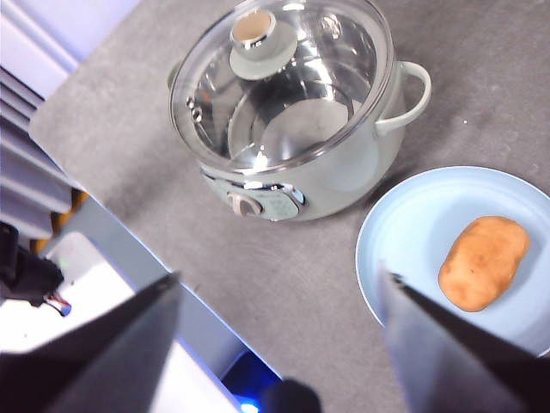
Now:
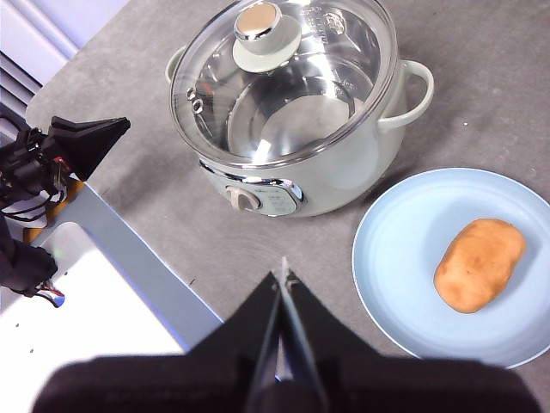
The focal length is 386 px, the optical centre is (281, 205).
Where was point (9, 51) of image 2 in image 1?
[8, 65]
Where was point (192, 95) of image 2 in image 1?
[192, 105]
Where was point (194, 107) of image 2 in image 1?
[194, 116]
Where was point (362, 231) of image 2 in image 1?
[364, 233]
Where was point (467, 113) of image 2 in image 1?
[467, 111]
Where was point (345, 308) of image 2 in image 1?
[350, 310]
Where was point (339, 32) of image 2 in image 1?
[335, 36]
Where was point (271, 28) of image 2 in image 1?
[266, 35]
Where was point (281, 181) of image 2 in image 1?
[282, 186]
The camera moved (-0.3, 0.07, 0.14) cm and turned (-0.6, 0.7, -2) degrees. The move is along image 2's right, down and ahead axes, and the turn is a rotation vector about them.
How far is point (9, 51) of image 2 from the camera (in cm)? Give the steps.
Same point in image 1: (8, 65)
Lens distortion: small
With the camera's turn undone = (8, 65) rotated by (0.6, -0.7, 2) degrees = (5, 49)
Disparity in x = 5 − 9 = -4 px, too small to triangulate
Estimated depth ≈ 124.0 cm
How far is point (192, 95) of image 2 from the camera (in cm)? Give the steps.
Same point in image 1: (192, 105)
Lens distortion: small
With the camera's turn undone = (192, 105) rotated by (0.6, -0.7, 2) degrees = (190, 97)
Disparity in x = 190 − 192 = -2 px, too small to triangulate
Estimated depth ≈ 44.1 cm
